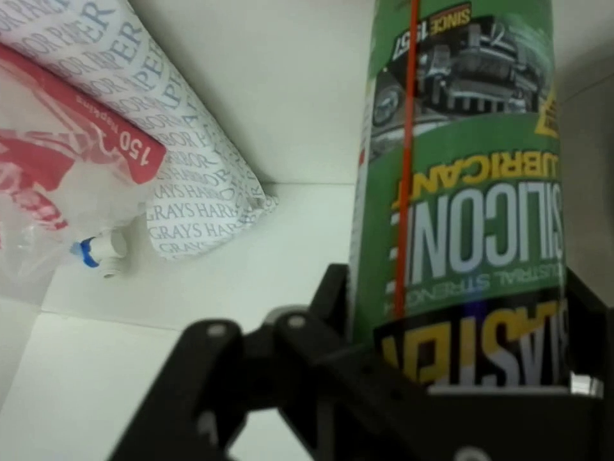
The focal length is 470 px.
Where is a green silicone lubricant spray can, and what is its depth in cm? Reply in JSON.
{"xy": [477, 153], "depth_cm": 12.4}
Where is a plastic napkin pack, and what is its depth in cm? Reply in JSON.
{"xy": [23, 147], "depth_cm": 22.6}
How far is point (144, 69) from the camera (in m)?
0.243
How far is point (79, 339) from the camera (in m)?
0.471
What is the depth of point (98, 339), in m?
0.468
